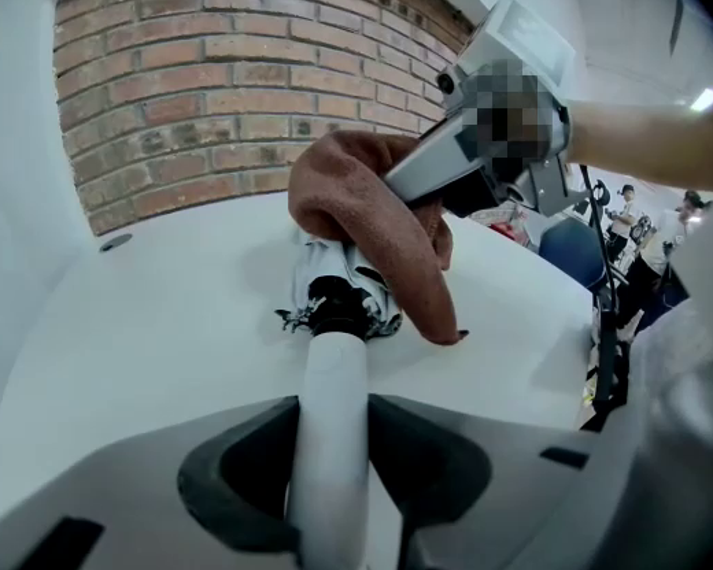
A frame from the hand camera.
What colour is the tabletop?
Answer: The tabletop is white.
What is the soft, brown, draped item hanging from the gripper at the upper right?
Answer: A piece of cloth
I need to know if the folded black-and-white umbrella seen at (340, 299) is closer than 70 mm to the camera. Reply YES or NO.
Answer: NO
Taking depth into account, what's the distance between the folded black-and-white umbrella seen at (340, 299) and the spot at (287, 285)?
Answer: about 102 mm
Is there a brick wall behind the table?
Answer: Yes, there is.
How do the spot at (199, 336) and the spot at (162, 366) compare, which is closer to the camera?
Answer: the spot at (162, 366)
